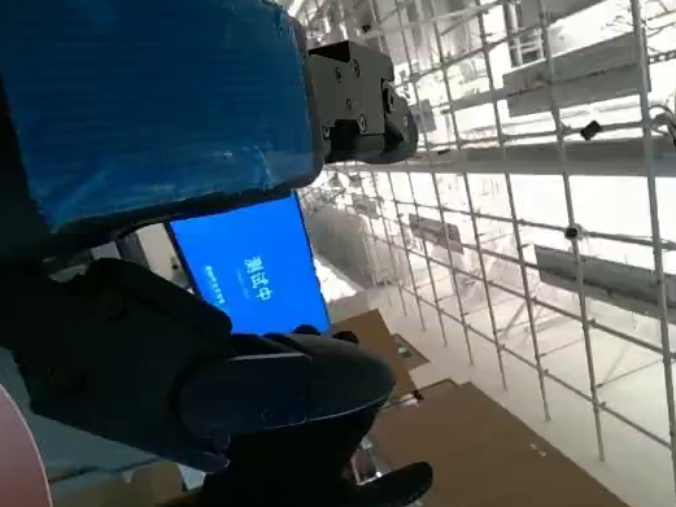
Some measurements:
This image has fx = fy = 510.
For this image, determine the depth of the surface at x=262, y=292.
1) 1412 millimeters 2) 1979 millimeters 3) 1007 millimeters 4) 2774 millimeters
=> 1
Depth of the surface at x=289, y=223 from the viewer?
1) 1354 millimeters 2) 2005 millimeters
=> 1
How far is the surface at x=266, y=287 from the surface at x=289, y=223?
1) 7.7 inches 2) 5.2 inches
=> 1
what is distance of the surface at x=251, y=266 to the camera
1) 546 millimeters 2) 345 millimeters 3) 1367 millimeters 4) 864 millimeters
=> 3
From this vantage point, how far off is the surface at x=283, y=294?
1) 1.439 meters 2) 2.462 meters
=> 1
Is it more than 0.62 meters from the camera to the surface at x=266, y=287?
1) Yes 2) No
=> 1
